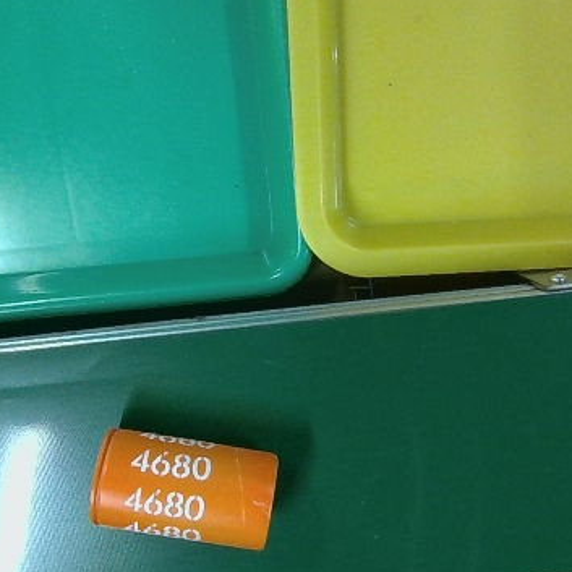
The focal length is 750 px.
**Is the orange cylinder narrow enough for gripper fingers that max out at 0.02 m? Return JSON.**
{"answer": false}

**State which way the orange cylinder must move sideways for it to be horizontally centred in the photo. Return JSON.**
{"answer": "right"}

